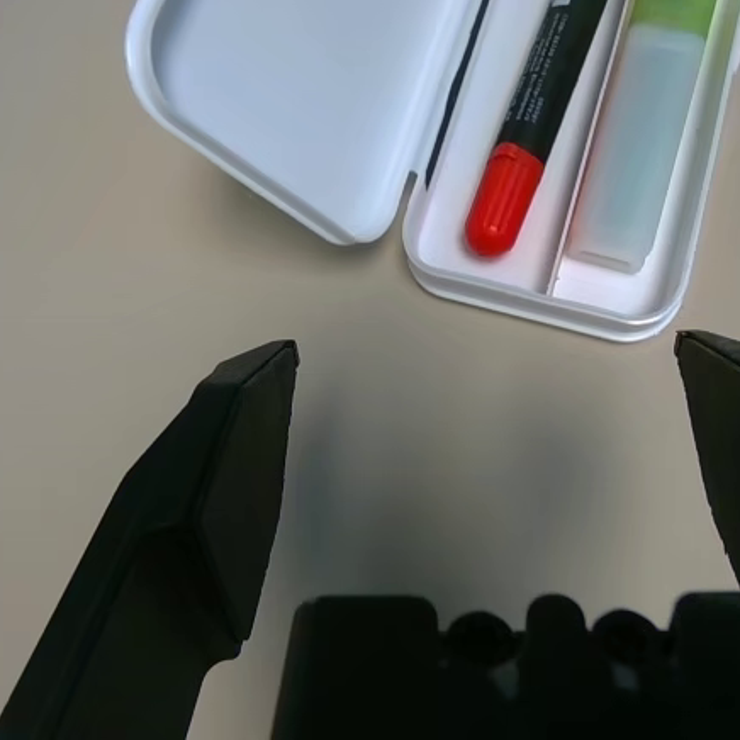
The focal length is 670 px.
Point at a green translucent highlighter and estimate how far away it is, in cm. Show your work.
Position in the image: (650, 87)
Endpoints: (604, 93), (686, 115)
Apparent span = √((686 - 604)² + (115 - 93)²) = 85 px
Physical span ≈ 2.7 cm
Distance from the camera = focal length × physical span / apparent span = 670 × 2.7 / 85 = 21.3 cm
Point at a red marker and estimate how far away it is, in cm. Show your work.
Position in the image: (564, 39)
Endpoints: (519, 80), (569, 98)
Apparent span = √((569 - 519)² + (98 - 80)²) = 53 px
Physical span ≈ 1.7 cm
Distance from the camera = focal length × physical span / apparent span = 670 × 1.7 / 53 = 21.5 cm
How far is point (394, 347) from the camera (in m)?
0.204
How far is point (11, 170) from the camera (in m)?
0.231
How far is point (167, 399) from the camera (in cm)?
20.4
